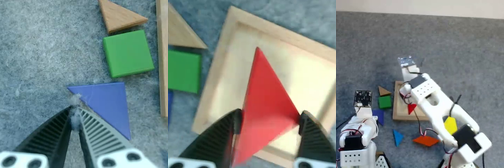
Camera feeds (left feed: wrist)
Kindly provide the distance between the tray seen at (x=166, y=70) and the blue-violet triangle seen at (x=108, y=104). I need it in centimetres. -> 5.3 centimetres
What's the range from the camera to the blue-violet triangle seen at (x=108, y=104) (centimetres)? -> 12.7 centimetres
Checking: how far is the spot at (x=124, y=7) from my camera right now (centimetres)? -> 14.4 centimetres
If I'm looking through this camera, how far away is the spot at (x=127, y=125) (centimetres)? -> 12.4 centimetres
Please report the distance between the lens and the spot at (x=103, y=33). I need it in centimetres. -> 14.3 centimetres
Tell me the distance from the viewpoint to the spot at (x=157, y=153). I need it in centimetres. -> 12.8 centimetres
